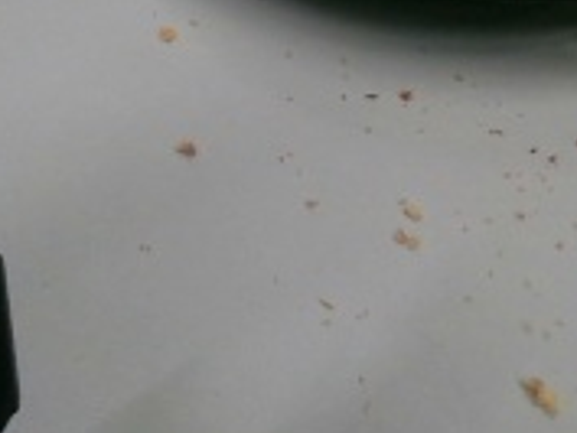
Depth to point (497, 415), please. 5.1 inches
From the camera, how far is point (37, 66)? 7.0 inches
Please give distance of point (242, 320) from point (37, 66). 3.5 inches
